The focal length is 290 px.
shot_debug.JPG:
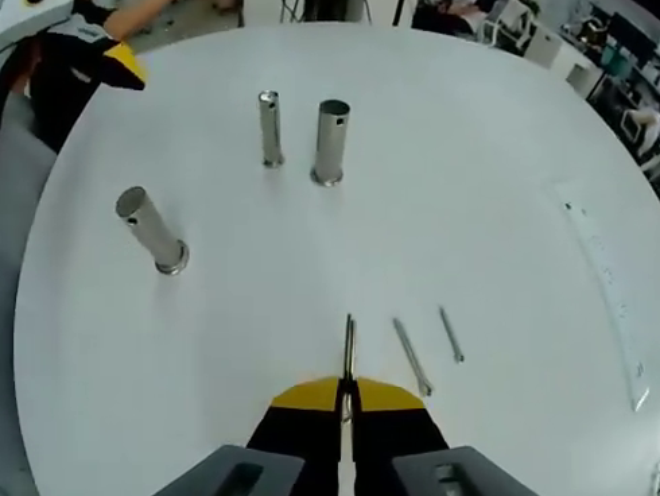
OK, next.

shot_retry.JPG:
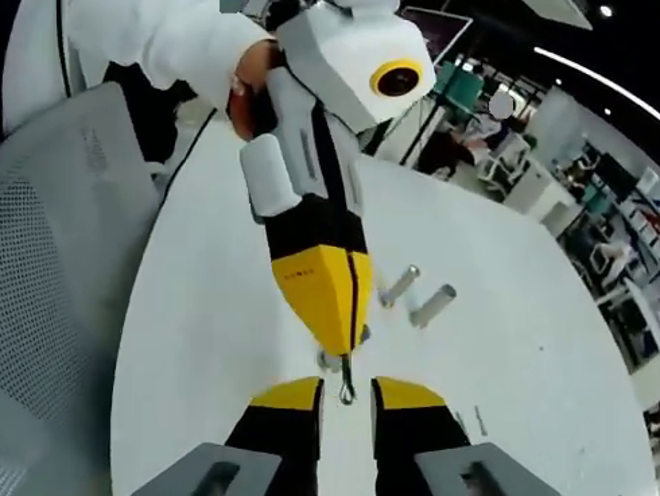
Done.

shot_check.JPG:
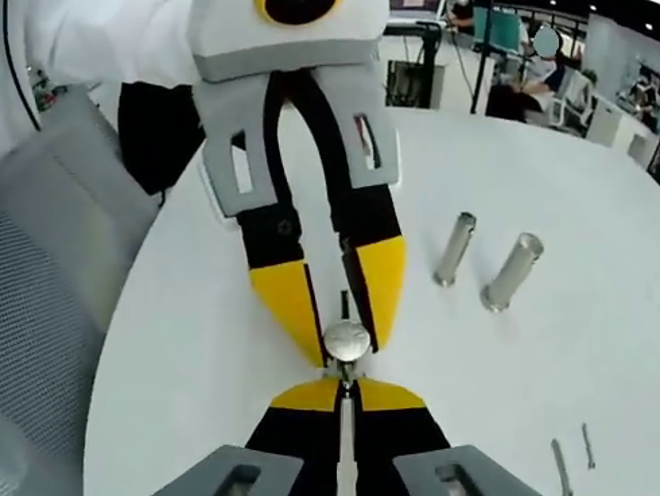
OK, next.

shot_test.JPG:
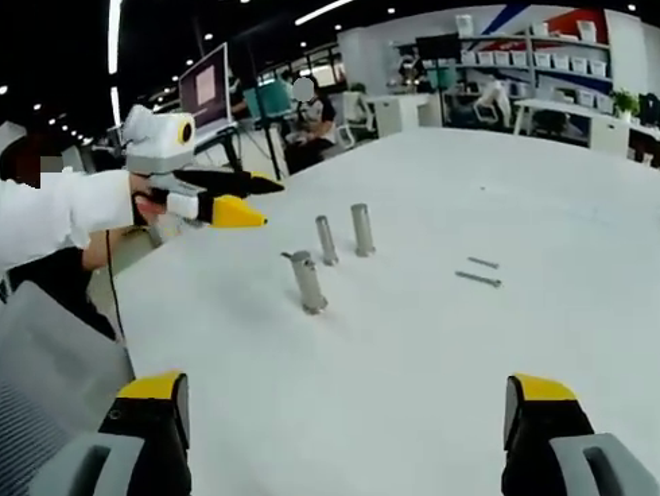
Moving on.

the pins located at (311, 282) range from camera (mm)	271
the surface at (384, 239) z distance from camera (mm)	386
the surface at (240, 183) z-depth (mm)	346
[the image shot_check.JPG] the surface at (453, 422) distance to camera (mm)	137
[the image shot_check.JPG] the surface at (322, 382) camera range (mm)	102
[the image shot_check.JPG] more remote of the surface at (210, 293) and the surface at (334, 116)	surface at (210, 293)
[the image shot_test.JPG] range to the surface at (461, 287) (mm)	273
